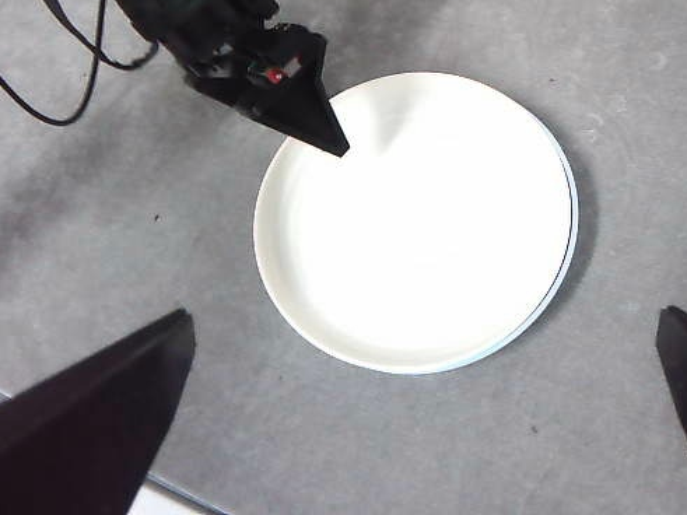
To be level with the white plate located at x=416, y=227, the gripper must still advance 28.4 cm.
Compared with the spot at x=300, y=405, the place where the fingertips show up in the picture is higher.
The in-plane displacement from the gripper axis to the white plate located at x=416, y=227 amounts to 0.7 cm to the left and 11.5 cm down.
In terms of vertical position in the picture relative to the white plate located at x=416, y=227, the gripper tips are further down.
